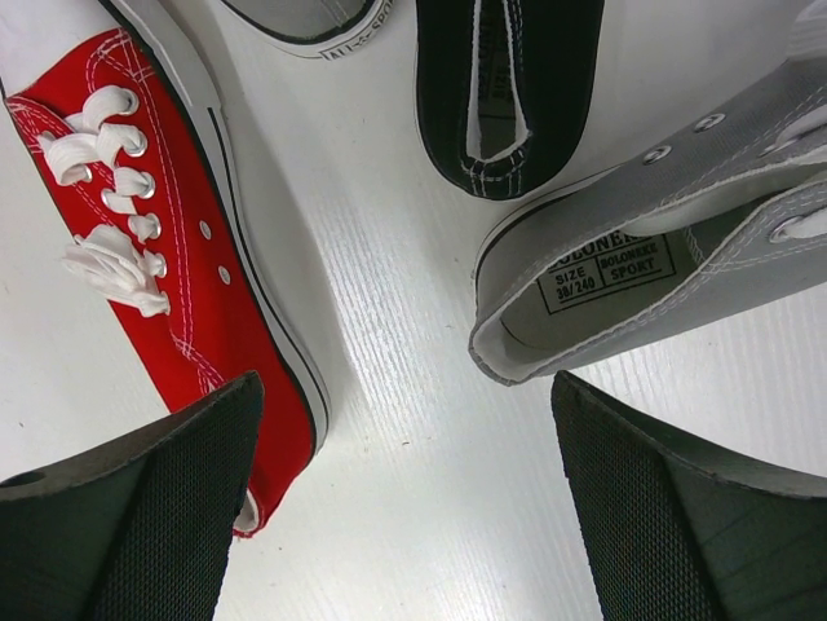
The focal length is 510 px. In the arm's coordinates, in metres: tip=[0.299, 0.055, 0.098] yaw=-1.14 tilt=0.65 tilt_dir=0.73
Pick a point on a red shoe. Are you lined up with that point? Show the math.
Red shoe: pixel (122, 128)
Going straight down, the gripper lands at: (447, 309)
Gap right in the image ~ -0.114 m
Gap up in the image ~ 0.078 m
Image right, in the arm's axes = (cos(yaw), sin(yaw)) = (cos(-1.14), sin(-1.14)) = (0.418, -0.909)
Image up, in the arm's axes = (-sin(yaw), cos(yaw)) = (0.909, 0.418)
Move = gap right * image right + gap up * image up = -0.114 * (0.418, -0.909) + 0.078 * (0.909, 0.418) = (0.023, 0.136) m
Target = tip + move = (0.299, 0.055) + (0.023, 0.136) = (0.322, 0.191) m
Length of the move = sqrt(0.023**2 + 0.136**2) = 0.138 m
Lined up (within 0.02 m)? 0.138 >= 0.02, so no
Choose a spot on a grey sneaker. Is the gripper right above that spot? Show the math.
Grey sneaker: pixel (704, 229)
Going straight down, the gripper lands at: (447, 309)
Gap right in the image ~ 0.090 m
Gap up in the image ~ 0.042 m
Image right, in the arm's axes = (cos(yaw), sin(yaw)) = (cos(-1.14), sin(-1.14)) = (0.418, -0.909)
Image up, in the arm's axes = (-sin(yaw), cos(yaw)) = (0.909, 0.418)
Move = gap right * image right + gap up * image up = 0.090 * (0.418, -0.909) + 0.042 * (0.909, 0.418) = (0.076, -0.064) m
Target = tip + move = (0.299, 0.055) + (0.076, -0.064) = (0.375, -0.009) m
Length of the move = sqrt(0.076**2 + (-0.064)**2) = 0.099 m
Lined up (within 0.02 m)? 0.099 >= 0.02, so no
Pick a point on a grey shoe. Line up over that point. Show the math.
Grey shoe: pixel (312, 29)
Going straight down, the gripper lands at: (447, 309)
Gap right in the image ~ -0.046 m
Gap up in the image ~ 0.113 m
Image right, in the arm's axes = (cos(yaw), sin(yaw)) = (cos(-1.14), sin(-1.14)) = (0.418, -0.909)
Image up, in the arm's axes = (-sin(yaw), cos(yaw)) = (0.909, 0.418)
Move = gap right * image right + gap up * image up = -0.046 * (0.418, -0.909) + 0.113 * (0.909, 0.418) = (0.083, 0.089) m
Target = tip + move = (0.299, 0.055) + (0.083, 0.089) = (0.382, 0.144) m
Length of the move = sqrt(0.083**2 + 0.089**2) = 0.122 m
Lined up before moving (within 0.02 m)? 0.122 >= 0.02, so no
